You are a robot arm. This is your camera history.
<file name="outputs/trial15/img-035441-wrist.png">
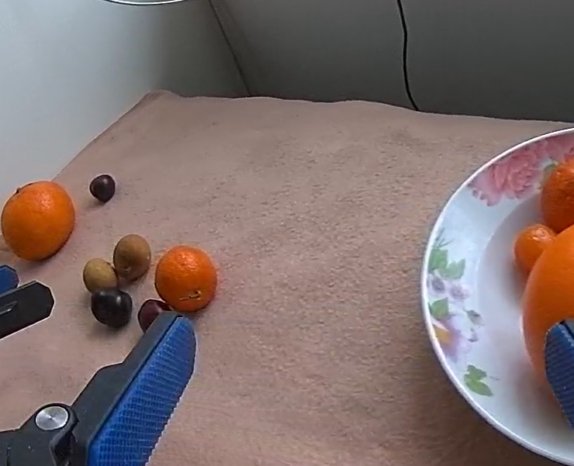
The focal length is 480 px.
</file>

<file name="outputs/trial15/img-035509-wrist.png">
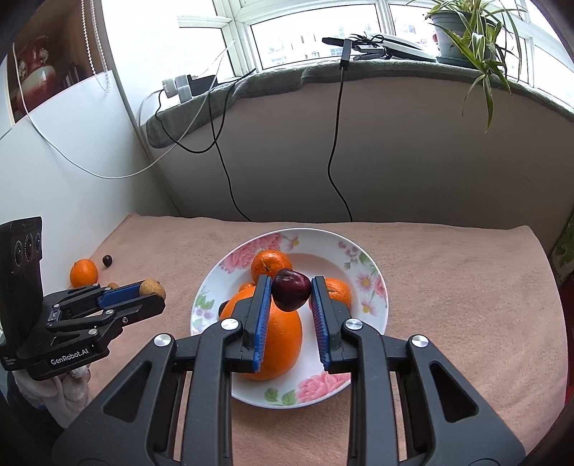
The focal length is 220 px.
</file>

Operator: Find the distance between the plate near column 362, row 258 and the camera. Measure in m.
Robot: Roughly 0.195m.
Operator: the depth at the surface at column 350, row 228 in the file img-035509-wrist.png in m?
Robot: Roughly 0.269m.
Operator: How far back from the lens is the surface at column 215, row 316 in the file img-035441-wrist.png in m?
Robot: Roughly 0.271m.
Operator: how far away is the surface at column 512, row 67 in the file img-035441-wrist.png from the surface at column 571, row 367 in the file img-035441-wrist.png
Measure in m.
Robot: Roughly 0.388m.
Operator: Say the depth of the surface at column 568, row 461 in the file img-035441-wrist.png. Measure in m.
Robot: Roughly 0.123m.
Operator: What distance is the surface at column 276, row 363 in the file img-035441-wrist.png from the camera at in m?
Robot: Roughly 0.234m.
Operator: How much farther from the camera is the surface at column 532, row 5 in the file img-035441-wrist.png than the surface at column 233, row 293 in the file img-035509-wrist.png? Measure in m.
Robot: 0.119m.
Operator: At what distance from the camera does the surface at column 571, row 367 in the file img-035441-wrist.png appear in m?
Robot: Roughly 0.087m.
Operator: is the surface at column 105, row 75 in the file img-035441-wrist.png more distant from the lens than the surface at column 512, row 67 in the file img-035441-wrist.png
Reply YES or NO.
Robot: YES.
